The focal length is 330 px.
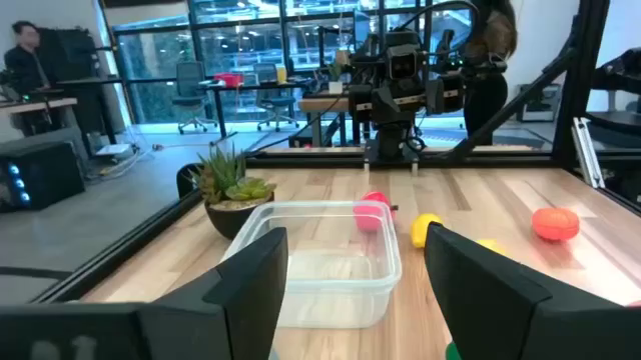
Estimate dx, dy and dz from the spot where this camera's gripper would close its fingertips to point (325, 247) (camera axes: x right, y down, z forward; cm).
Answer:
(-0.8, 7.0, 34.3)

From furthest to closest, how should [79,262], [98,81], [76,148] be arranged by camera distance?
[98,81], [76,148], [79,262]

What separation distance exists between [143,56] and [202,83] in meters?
0.817

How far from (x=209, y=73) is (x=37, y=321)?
14.879 ft

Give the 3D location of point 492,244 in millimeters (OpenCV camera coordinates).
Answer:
(203, 73, 388)

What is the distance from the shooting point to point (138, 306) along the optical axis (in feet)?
0.121

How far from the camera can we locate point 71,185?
301.8 cm

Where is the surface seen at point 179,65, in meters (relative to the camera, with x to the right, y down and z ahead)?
(-1.829, -1.503, 4.097)

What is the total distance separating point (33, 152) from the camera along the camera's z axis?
106.69 inches

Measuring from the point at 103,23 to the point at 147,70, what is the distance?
2.214ft

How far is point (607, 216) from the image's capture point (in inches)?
19.19

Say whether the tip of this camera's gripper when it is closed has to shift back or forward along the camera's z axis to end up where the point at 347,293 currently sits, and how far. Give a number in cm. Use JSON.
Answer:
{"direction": "forward", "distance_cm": 16.2}

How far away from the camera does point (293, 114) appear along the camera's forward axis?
4.210 meters

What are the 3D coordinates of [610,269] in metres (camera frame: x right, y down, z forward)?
(0.332, 0.100, 0.371)

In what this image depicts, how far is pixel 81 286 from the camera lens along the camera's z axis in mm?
380

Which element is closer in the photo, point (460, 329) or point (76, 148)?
point (460, 329)

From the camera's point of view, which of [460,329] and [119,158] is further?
[119,158]

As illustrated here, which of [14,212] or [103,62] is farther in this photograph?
[103,62]

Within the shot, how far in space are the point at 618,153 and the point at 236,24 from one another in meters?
3.994

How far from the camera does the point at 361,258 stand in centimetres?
42.2

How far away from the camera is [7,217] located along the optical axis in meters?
2.699

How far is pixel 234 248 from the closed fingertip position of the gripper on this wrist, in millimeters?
247

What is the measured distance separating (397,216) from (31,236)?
2958 mm

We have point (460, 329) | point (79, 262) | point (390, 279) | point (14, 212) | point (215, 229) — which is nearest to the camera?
point (460, 329)

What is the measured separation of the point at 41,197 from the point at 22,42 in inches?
63.41

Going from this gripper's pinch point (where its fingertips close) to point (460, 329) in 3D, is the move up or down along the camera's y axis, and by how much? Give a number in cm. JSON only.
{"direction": "down", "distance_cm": 1.8}

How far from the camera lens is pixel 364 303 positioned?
0.288 metres
